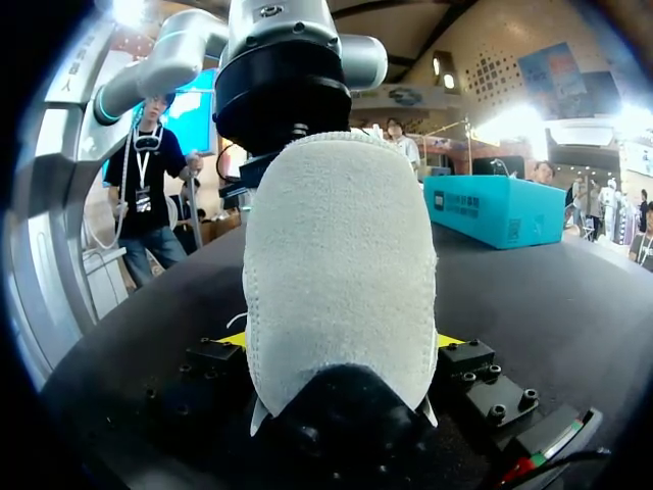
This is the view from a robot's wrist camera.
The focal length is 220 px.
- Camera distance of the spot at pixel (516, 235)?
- 32.2 centimeters.
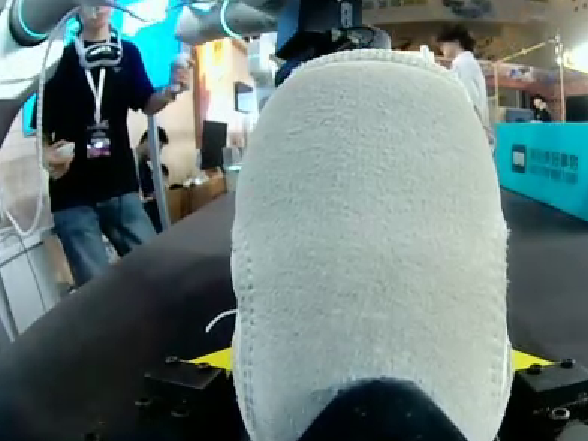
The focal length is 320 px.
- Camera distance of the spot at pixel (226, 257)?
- 34.5 centimeters.
